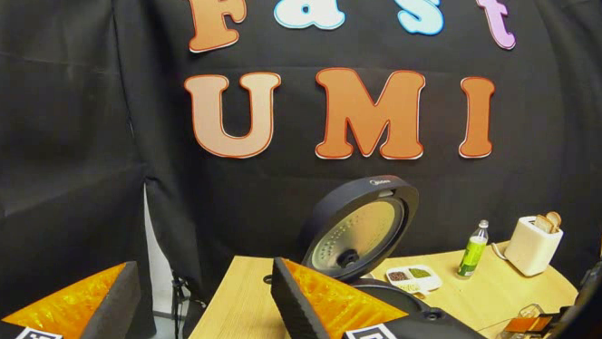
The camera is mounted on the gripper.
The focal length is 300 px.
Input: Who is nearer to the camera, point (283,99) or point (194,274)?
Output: point (283,99)
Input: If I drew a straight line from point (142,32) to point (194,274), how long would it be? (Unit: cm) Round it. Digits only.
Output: 115
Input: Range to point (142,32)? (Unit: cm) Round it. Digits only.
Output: 84
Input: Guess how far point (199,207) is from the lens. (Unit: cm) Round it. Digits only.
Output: 105
